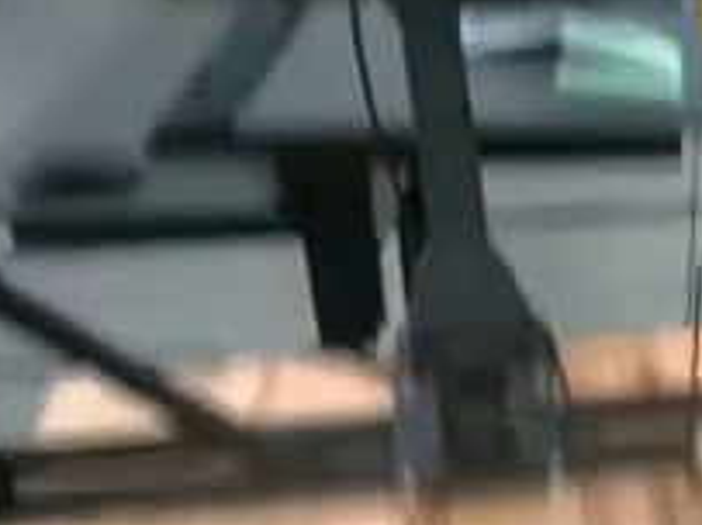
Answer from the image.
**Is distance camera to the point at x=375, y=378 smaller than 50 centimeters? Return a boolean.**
False

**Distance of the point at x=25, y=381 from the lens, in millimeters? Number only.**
933

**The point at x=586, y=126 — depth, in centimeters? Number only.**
101.4

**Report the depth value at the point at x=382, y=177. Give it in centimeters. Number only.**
110.2

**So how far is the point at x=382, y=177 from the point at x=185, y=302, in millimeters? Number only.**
1810

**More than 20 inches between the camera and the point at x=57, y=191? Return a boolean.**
True

